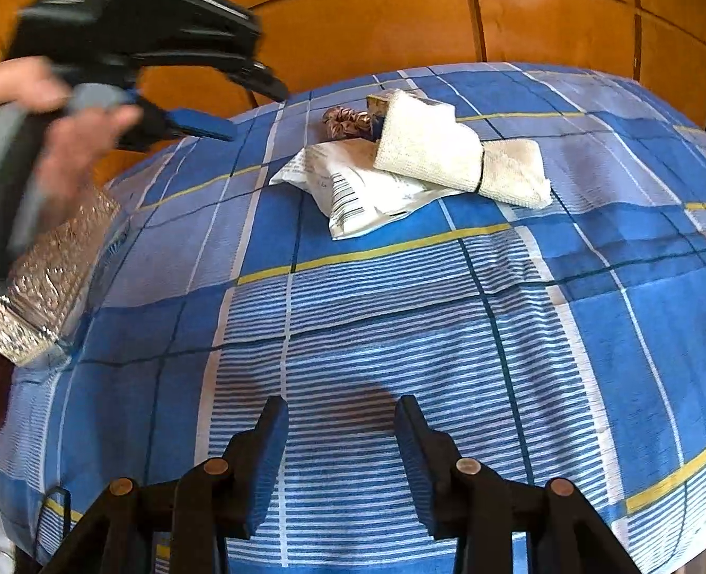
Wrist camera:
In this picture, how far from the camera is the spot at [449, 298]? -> 5.8 in
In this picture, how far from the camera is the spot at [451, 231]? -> 6.9 in
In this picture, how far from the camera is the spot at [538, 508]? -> 2.2 in
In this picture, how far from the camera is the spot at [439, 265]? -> 6.4 in
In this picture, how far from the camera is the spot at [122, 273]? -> 9.2 in
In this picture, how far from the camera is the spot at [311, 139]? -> 11.8 in
